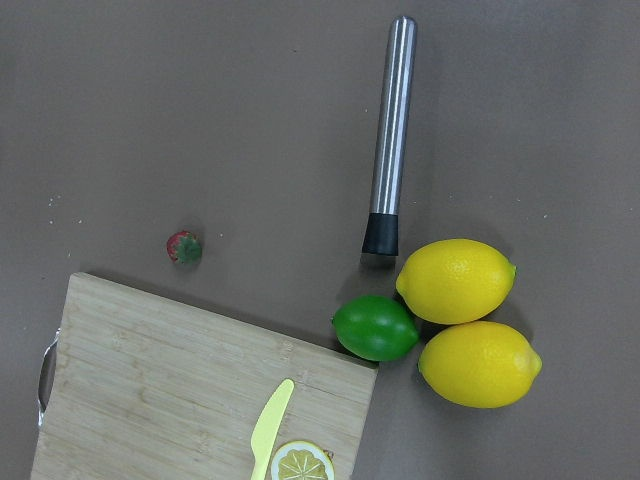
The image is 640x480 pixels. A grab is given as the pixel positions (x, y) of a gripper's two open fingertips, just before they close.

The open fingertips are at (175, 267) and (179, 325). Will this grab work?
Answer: No

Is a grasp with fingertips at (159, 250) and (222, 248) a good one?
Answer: Yes

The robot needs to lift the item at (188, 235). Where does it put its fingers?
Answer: [[189, 222], [190, 273]]

